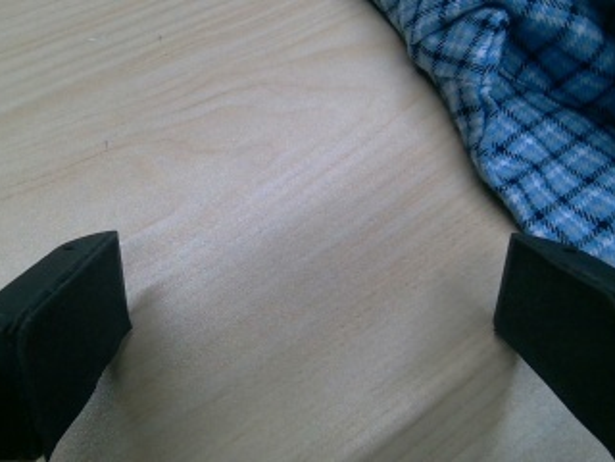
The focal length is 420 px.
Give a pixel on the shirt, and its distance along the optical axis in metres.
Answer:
[560, 124], 0.127 metres

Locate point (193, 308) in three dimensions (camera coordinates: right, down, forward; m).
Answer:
(-0.028, 0.019, 0.098)

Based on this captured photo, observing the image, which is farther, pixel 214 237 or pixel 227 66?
pixel 227 66

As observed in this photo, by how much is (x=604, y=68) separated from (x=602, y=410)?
0.092 m

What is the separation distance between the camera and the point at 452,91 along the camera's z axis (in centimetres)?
12.1

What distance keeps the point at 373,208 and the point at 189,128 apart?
0.059 m

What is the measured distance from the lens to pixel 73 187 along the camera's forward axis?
0.110m

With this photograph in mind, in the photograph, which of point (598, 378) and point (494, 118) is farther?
point (494, 118)

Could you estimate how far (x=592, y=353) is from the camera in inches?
2.76

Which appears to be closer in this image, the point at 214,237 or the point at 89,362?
the point at 89,362

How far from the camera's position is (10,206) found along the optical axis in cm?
10.6

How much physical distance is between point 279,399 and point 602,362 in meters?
0.059

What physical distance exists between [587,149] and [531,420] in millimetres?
77

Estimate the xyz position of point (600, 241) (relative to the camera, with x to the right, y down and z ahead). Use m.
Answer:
(0.071, 0.003, 0.108)

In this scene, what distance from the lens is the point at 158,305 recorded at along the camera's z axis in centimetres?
9.8

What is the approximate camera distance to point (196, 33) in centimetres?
14.1

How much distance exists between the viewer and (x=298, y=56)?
0.138 m

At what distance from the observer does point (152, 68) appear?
13.2 centimetres
